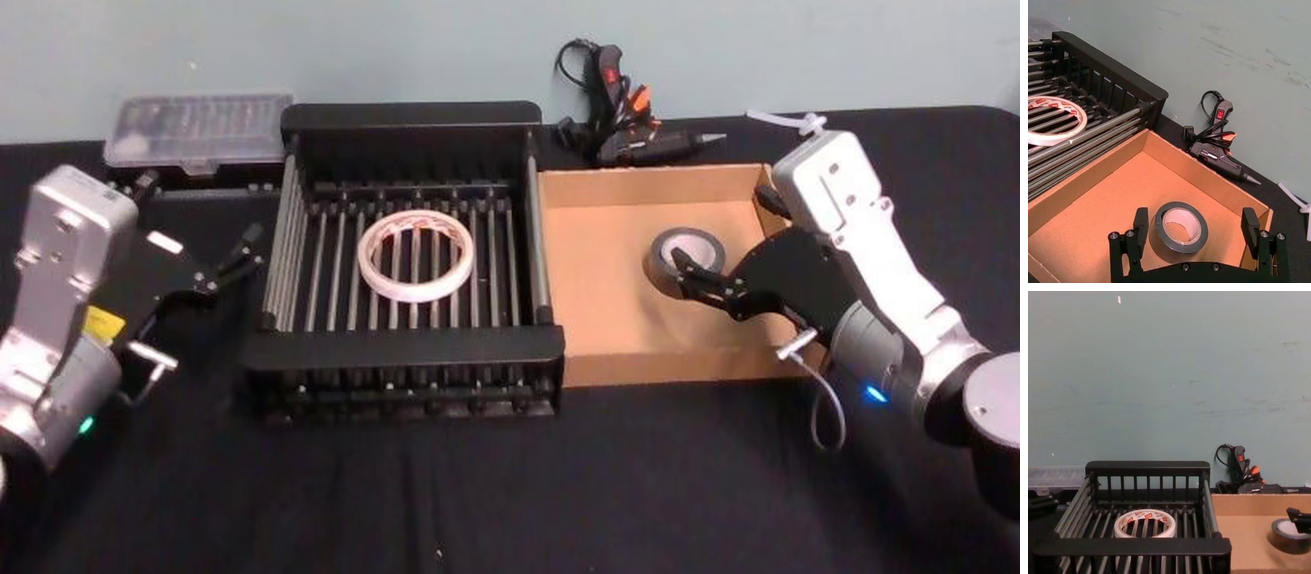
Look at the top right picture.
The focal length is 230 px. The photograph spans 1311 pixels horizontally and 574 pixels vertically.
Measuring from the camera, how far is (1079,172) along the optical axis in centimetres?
24.1

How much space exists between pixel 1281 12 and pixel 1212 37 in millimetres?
99

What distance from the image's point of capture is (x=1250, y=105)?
1.164ft

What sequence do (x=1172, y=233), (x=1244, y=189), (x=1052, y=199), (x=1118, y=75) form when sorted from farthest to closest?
1. (x=1244, y=189)
2. (x=1118, y=75)
3. (x=1172, y=233)
4. (x=1052, y=199)

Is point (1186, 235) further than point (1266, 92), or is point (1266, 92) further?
point (1266, 92)

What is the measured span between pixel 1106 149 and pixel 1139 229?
14.6cm

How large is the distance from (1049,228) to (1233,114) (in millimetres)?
294

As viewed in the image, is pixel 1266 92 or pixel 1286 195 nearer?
pixel 1266 92

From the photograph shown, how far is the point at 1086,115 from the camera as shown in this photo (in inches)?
13.44

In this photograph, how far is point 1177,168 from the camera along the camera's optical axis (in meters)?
0.33

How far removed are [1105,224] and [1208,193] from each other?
0.14 m

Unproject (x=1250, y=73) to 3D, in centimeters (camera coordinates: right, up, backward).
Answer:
(12.0, 10.1, -33.7)

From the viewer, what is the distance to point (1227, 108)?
358 mm

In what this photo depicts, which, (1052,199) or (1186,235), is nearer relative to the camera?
(1052,199)

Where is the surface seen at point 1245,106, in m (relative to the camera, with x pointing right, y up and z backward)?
(0.121, 0.056, -0.360)

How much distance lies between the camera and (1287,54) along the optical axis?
0.30m

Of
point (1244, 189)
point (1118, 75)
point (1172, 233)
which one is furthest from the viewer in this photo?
point (1244, 189)

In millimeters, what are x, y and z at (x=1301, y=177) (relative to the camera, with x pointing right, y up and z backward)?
(214, -59, -358)

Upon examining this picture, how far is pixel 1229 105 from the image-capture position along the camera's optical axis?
359 mm

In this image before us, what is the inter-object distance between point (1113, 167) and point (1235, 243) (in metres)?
0.18

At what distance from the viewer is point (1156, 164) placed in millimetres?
340

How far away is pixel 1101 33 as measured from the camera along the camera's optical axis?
1.504 feet

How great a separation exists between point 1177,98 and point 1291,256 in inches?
11.79
